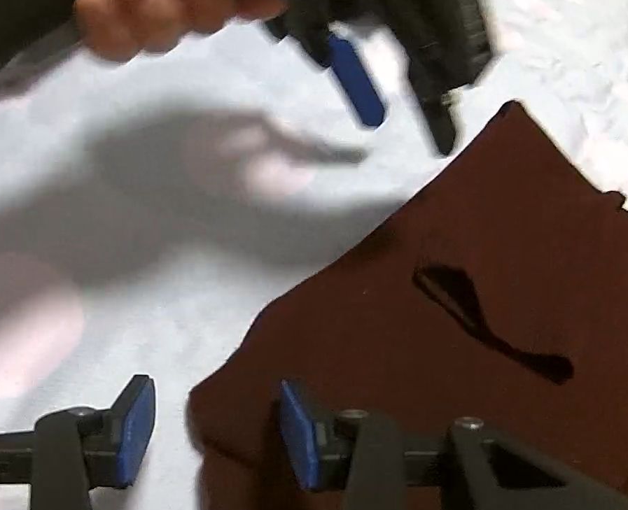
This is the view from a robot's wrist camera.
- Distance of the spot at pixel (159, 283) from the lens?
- About 227 millimetres from the camera.
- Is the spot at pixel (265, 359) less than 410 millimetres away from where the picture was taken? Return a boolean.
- True
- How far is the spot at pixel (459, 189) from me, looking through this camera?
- Depth: 277 millimetres.
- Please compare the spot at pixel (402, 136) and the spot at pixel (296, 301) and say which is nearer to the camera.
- The spot at pixel (296, 301), it seems.
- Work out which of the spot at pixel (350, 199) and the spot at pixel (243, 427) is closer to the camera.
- Pretty sure it's the spot at pixel (243, 427).
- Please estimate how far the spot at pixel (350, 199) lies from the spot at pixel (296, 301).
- Around 80 millimetres, point to point.
